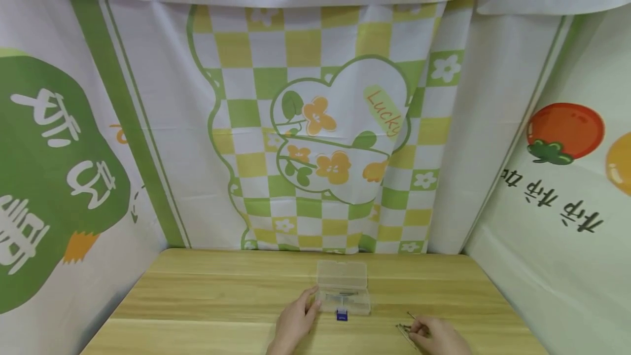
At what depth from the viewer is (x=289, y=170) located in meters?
0.621

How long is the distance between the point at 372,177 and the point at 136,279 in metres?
0.718

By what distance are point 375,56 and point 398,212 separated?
1.484 feet

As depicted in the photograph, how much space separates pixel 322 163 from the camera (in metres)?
0.575

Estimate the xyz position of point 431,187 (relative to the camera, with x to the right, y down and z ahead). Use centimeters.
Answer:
(31.5, 2.9, 62.5)

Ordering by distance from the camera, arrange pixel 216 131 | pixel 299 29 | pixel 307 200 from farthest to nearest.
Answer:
pixel 307 200
pixel 216 131
pixel 299 29

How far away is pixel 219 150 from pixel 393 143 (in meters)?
0.414

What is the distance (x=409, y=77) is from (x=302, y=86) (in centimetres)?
21.5

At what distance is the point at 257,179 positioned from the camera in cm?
63.1

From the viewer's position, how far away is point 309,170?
1.964ft

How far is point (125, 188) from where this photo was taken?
659 mm

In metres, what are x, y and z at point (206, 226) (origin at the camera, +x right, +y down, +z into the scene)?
(-0.329, 0.171, 0.746)

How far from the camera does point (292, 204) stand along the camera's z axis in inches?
26.49

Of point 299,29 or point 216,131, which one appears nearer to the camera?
point 299,29

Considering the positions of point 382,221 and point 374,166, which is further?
point 382,221

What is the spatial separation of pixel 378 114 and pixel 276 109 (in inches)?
8.93

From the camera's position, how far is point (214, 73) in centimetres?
51.7

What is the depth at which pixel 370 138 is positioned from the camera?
0.521 m

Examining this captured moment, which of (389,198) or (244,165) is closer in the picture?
(244,165)

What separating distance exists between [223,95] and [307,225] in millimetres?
430

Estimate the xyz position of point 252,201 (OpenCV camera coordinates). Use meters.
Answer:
(-0.166, 0.074, 0.666)

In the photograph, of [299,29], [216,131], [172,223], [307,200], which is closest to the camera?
[299,29]

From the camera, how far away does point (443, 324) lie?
0.492 m
